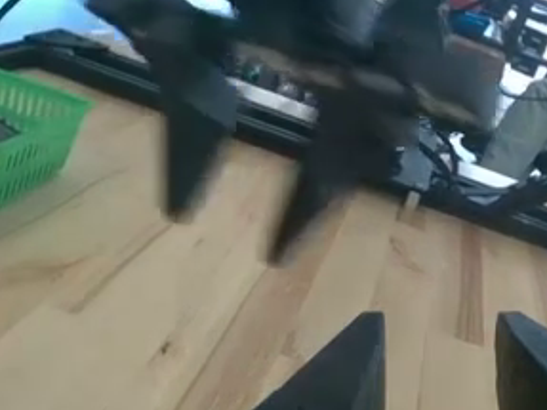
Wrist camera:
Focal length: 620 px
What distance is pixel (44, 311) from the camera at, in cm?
Roughly 36.4 centimeters.
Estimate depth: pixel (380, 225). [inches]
Maybe 21.8 inches.
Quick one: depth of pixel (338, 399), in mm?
The depth is 70 millimeters.
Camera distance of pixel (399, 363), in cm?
Estimated at 38.7 centimeters.
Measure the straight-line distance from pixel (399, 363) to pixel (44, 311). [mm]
Just about 208 millimeters.
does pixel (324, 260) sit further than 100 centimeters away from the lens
No
